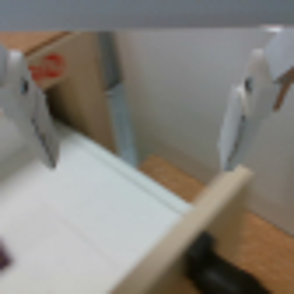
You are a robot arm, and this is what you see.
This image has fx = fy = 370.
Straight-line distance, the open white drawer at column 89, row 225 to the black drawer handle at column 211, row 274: 123 mm.
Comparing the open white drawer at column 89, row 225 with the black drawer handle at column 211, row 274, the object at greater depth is the open white drawer.
